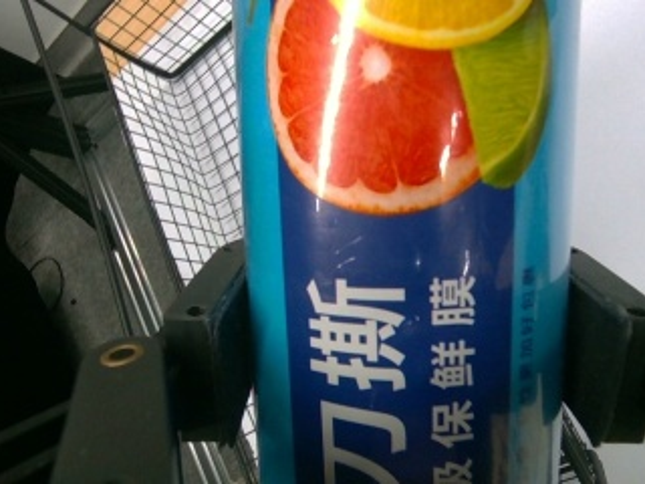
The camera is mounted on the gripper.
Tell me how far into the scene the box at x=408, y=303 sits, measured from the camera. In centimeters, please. It's about 6 cm away.
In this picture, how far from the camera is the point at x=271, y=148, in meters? 0.07 m, roughly.
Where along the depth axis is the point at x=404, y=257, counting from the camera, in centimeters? Its depth is about 6 cm.
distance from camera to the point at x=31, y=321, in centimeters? Somewhere near 122 cm.
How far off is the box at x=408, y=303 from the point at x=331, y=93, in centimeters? They're about 3 cm apart.
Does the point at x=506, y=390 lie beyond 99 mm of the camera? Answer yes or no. No.
